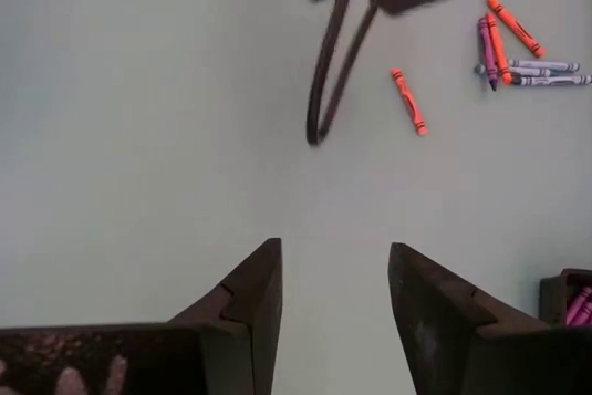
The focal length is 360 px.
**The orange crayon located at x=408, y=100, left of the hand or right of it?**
right

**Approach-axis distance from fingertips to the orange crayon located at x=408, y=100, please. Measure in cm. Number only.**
30.7

